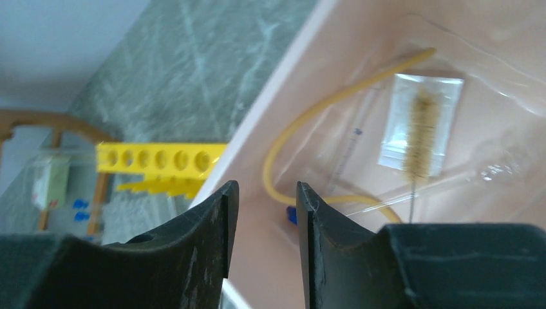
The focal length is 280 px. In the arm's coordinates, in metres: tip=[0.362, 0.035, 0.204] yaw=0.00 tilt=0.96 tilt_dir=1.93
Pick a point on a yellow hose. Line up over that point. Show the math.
Yellow hose: at (351, 90)
Spot straight below the gripper: (349, 170)
Error right in the image ≈ 0.011 m
Error up in the image ≈ 0.082 m
Image right, in the arm's axes = (cos(yaw), sin(yaw)) = (cos(0.00), sin(0.00)) = (1.000, 0.000)
Image up, in the arm's axes = (-sin(yaw), cos(yaw)) = (0.000, 1.000)
Move = error right × image right + error up × image up = 0.011 × (1.000, 0.000) + 0.082 × (0.000, 1.000) = (0.011, 0.082) m
Goal = tip + move = (0.362, 0.035) + (0.011, 0.082) = (0.373, 0.117) m
Length of the move = √(0.011² + 0.082²) = 0.083 m
Lined up before the move (within 0.02 m)? 0.083 ≥ 0.02, so no
